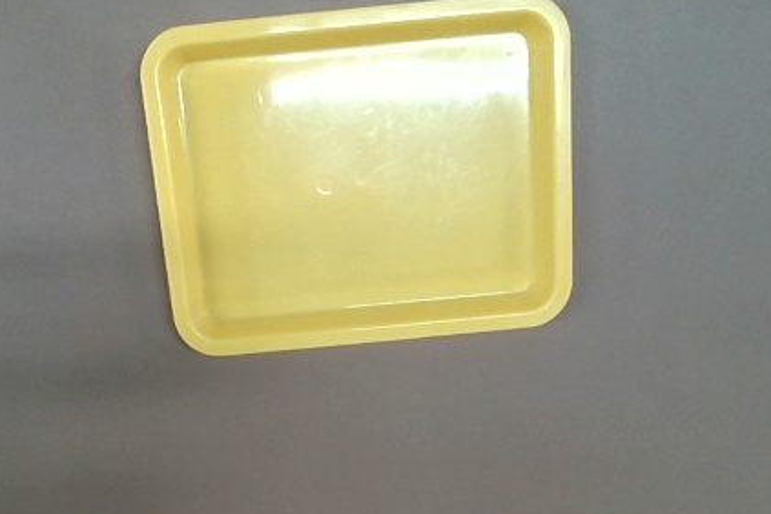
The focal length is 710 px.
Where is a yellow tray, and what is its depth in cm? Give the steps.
Pixel: (175, 287)
Endpoints: (154, 195), (572, 156)
Apparent size = sqrt((572 - 154)^2 + (195 - 156)^2) = 420 px
Actual size: about 33.6 cm
Distance = focal length * actual size / apparent size = 710 * 33.6 / 420 = 56.8 cm
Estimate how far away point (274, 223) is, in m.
0.599
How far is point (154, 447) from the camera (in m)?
0.642
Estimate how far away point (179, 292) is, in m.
0.588
